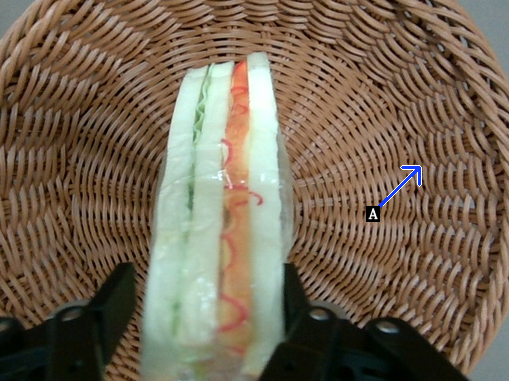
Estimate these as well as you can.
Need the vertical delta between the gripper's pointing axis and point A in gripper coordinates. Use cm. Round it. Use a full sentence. In the wrist camera image, the vertical offset of point A from the gripper's pointing line is 4 cm up.
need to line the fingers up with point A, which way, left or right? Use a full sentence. In the photo, point A is found to the right of the gripper.
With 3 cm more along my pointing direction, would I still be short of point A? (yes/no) yes
